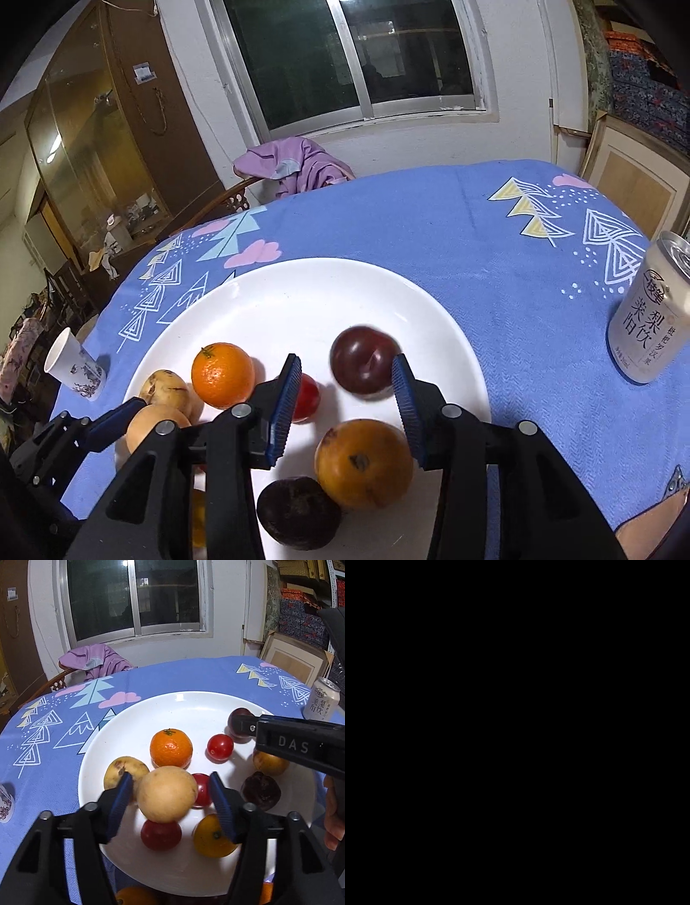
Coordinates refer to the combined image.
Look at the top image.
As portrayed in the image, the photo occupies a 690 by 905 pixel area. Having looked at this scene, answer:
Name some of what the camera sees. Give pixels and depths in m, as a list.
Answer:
- dark plum [365,361]: 0.130 m

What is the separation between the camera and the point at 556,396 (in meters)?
0.117

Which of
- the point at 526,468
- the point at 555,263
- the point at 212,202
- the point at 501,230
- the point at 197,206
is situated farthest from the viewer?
the point at 197,206

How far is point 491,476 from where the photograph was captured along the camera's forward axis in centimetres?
9.9

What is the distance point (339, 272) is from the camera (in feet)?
0.671

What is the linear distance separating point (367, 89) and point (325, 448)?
1.323m

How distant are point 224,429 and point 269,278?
6.68 inches

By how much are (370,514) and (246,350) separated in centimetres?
15.2

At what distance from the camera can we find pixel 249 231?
369 mm

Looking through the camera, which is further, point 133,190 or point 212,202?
point 133,190

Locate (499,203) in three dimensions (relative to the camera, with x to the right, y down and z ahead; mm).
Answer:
(183, -109, 267)

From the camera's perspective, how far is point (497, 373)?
0.472ft

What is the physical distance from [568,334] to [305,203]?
359 mm

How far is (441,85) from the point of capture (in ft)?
2.899

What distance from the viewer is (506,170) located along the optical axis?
317 millimetres

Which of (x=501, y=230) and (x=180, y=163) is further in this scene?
(x=180, y=163)

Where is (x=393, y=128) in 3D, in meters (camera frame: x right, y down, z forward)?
(0.199, -0.716, 0.973)

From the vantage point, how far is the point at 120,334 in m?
0.295
